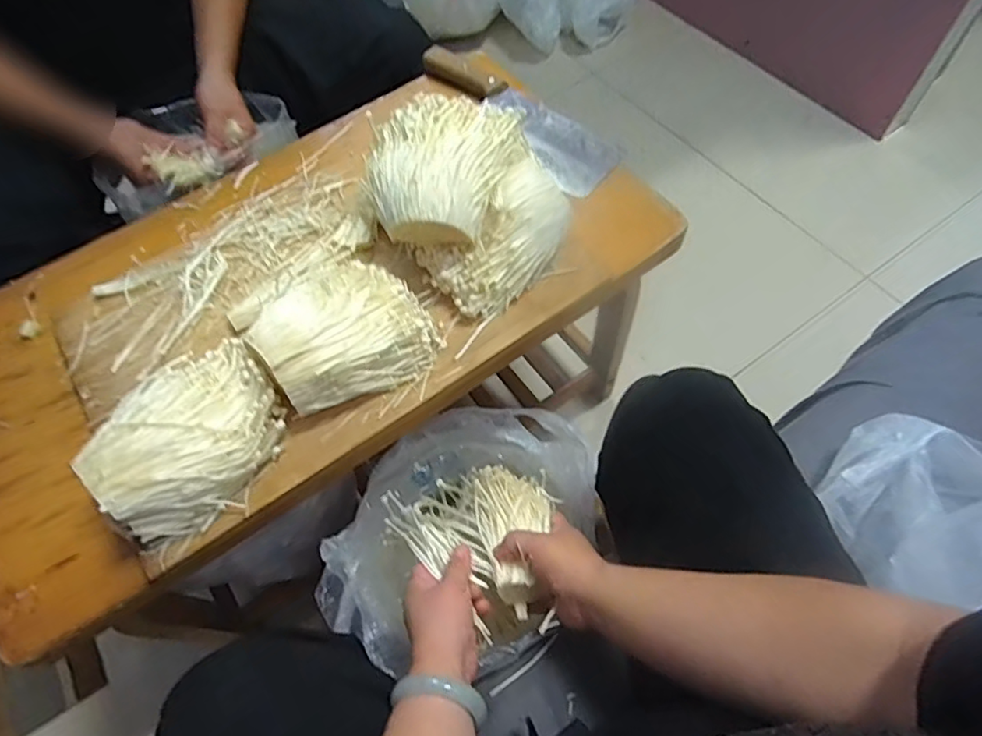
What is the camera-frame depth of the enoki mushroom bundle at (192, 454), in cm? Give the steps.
Edges: (253, 358), (107, 515)
True span parallel to the image plane ≈ 17.5 cm
Span in the image = √((253 − 107)² + (515 − 358)²) = 214 px
Focal length ≈ 570 px
Distance = focal length × true span ÷ span in the image = 570 × 17.5 ÷ 214 = 46.6 cm
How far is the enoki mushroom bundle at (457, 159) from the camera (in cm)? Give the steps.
Edges: (368, 154), (527, 154)
True span parallel to the image plane ≈ 14.7 cm
Span in the image = 527 − 368 = 159 px
Distance = focal length × true span ÷ span in the image = 570 × 14.7 ÷ 159 = 52.7 cm
